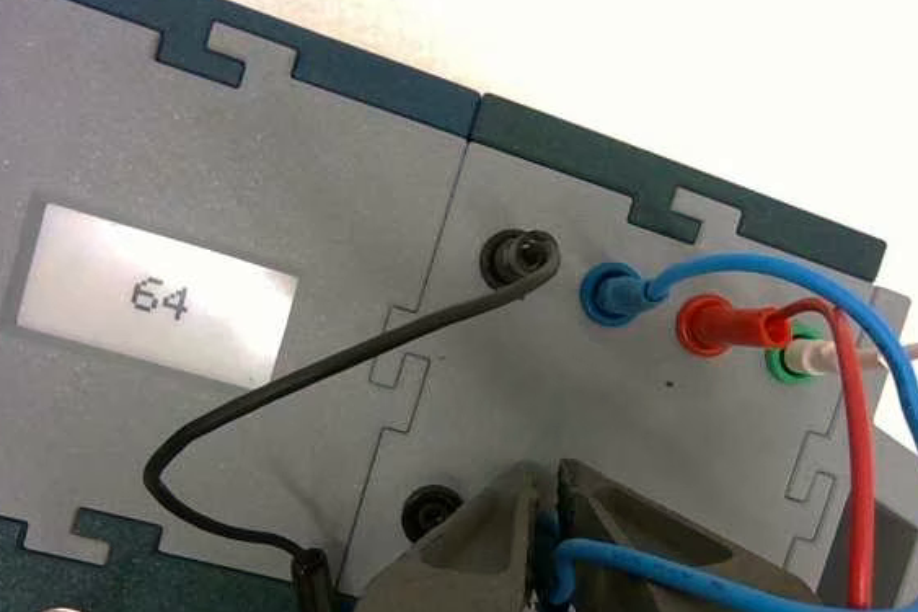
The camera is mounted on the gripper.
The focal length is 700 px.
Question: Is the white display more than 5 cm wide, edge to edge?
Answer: No.

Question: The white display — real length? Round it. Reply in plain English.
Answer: 5 cm end to end.

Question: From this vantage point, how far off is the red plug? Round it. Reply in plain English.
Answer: I'd estimate 15 cm.

